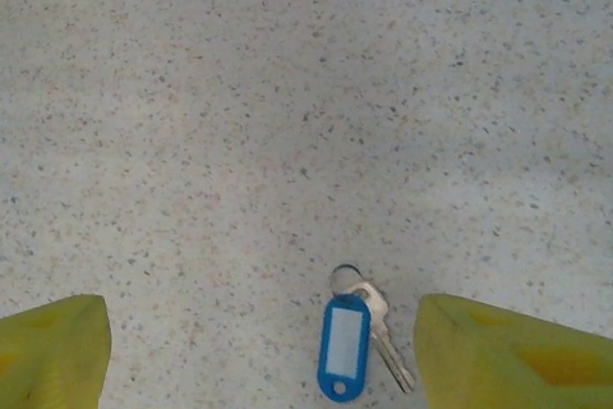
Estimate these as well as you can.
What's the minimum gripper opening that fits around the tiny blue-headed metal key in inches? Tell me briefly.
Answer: About 0.9 in.
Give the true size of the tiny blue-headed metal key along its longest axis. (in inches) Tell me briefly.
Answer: That's around 1.9 in.
